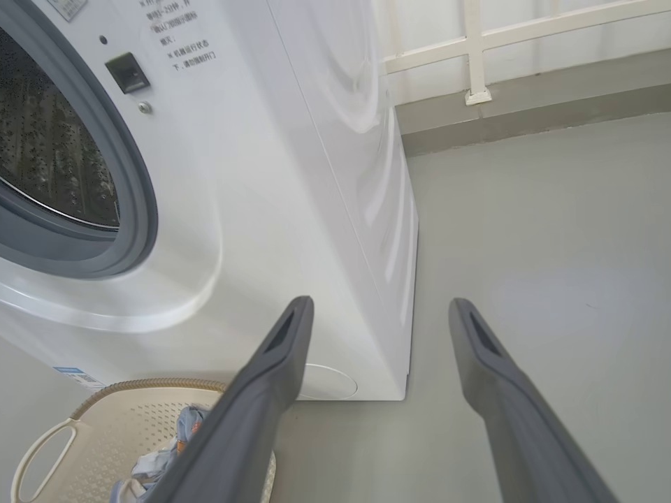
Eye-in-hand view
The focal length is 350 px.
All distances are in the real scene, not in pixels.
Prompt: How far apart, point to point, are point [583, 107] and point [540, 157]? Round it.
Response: about 7 inches

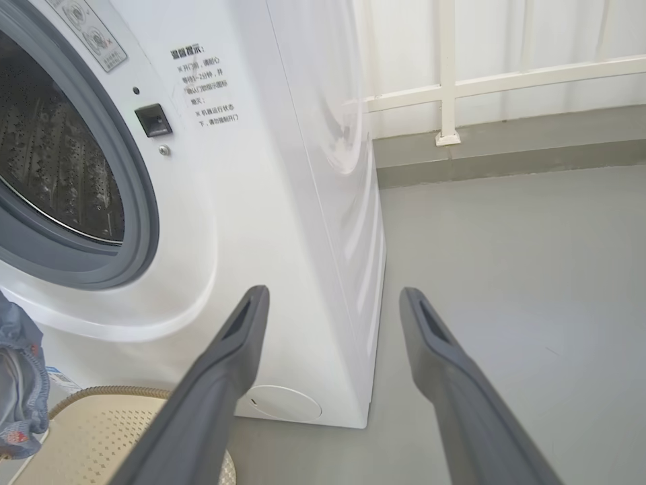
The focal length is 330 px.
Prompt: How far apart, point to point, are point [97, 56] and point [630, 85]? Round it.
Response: about 49 inches

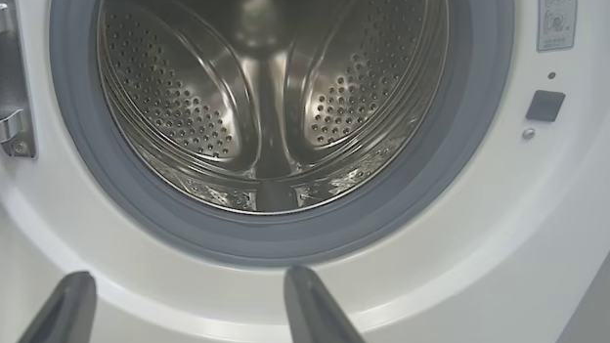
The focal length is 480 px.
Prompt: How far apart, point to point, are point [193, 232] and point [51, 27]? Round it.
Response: about 8 inches

